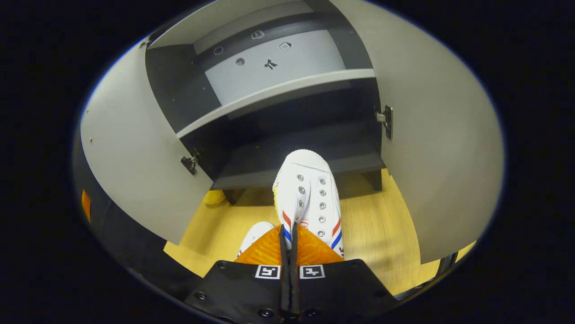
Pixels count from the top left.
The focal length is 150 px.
The segment joining the surface at <395, 246> and the surface at <219, 252> has a length of 439 millimetres.
The segment joining the surface at <227, 174> and the surface at <192, 224> has a length of 302 millimetres.
The segment joining the surface at <390, 81> and the surface at <382, 93> has a length of 40 millimetres.
When the surface at <219, 252> and the surface at <192, 224> are compared by camera distance, the farther is the surface at <192, 224>.
Seen from the camera, the surface at <209, 227> lies at a depth of 386 millimetres.
The surface at <382, 93> sits 159 millimetres from the camera.
